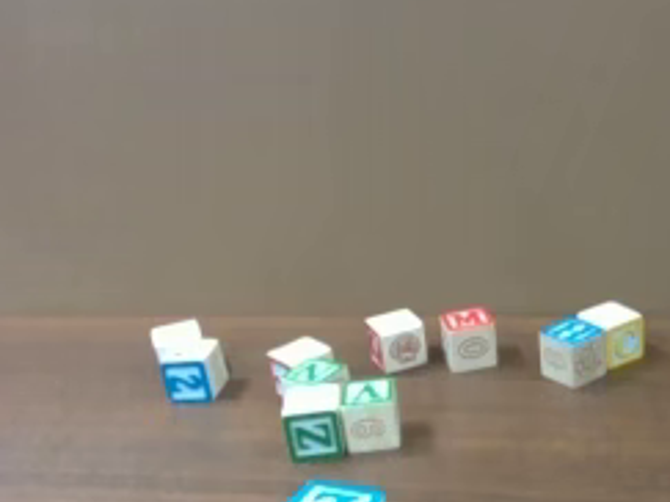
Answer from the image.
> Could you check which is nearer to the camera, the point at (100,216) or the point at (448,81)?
The point at (448,81)
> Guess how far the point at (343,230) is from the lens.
668 mm
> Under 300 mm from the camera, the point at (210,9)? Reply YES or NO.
NO
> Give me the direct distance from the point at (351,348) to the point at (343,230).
93 mm
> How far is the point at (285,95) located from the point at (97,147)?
158 mm
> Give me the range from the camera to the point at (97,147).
711 mm
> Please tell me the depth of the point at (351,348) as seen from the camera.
625 mm
